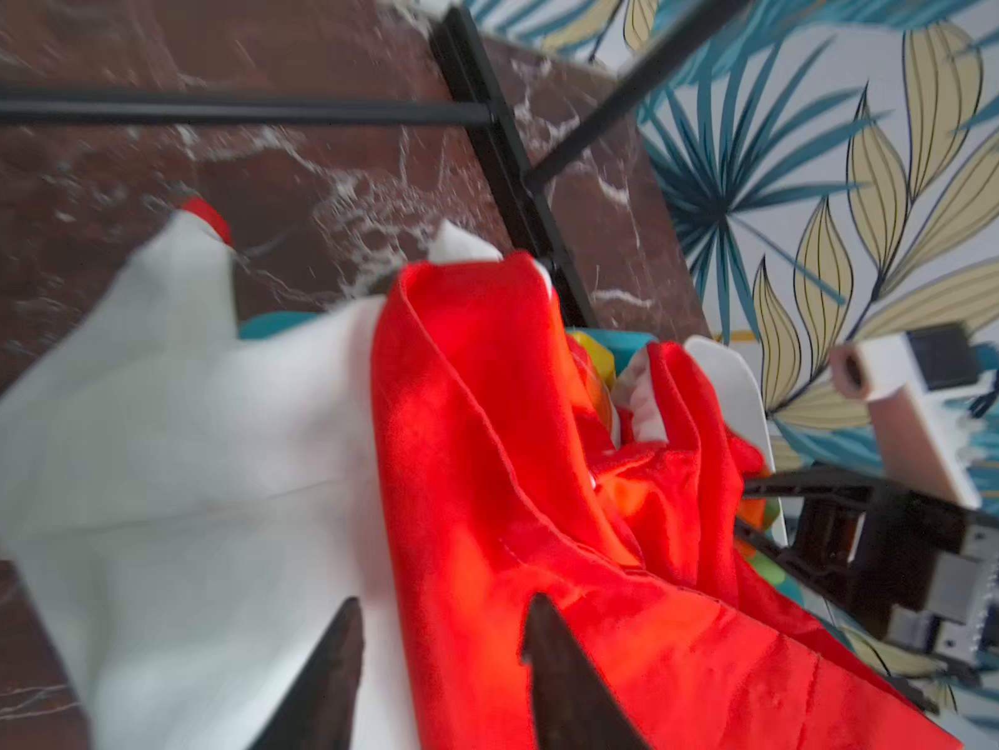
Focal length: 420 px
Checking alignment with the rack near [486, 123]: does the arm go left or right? Right for the rack near [486, 123].
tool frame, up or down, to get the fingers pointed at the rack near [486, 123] Move the gripper up.
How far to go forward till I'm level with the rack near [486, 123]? Roughly 42.8 cm ahead of the tips.
